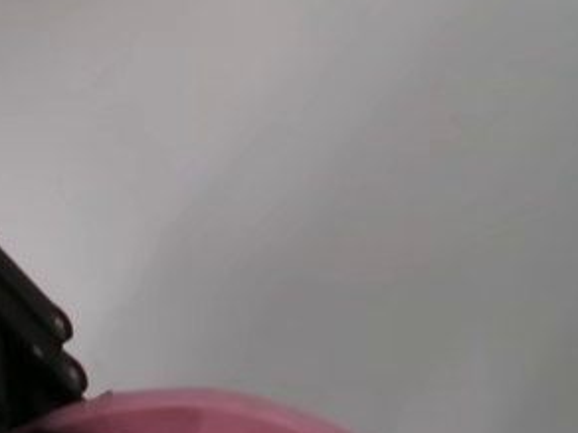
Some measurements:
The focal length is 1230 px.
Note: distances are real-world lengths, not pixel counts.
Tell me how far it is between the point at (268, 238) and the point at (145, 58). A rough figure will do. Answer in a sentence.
A straight line from the point at (268, 238) to the point at (145, 58) would be 0.04 meters long.
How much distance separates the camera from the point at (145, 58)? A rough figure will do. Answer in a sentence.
The distance from the camera to the point at (145, 58) is 0.20 meters.
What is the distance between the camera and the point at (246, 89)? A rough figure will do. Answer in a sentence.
From where the picture was taken, the point at (246, 89) is about 0.20 meters away.
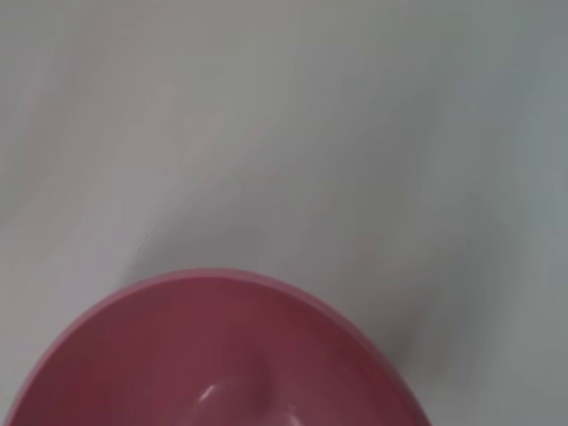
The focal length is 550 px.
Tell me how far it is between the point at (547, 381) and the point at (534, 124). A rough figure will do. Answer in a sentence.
A straight line from the point at (547, 381) to the point at (534, 124) would be 0.11 meters long.
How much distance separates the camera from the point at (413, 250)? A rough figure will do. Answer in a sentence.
The distance from the camera to the point at (413, 250) is 0.24 meters.
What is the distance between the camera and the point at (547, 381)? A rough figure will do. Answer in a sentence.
From where the picture was taken, the point at (547, 381) is about 0.23 meters away.
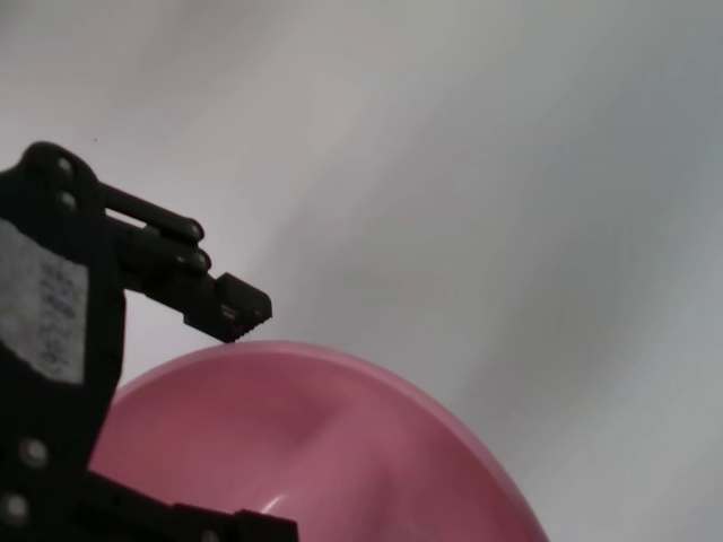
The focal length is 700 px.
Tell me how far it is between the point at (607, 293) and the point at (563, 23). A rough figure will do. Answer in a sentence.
A straight line from the point at (607, 293) to the point at (563, 23) would be 0.07 meters long.
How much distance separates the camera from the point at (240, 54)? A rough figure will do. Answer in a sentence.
The distance from the camera to the point at (240, 54) is 0.21 meters.
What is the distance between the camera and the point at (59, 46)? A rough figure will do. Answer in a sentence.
From where the picture was taken, the point at (59, 46) is about 0.23 meters away.
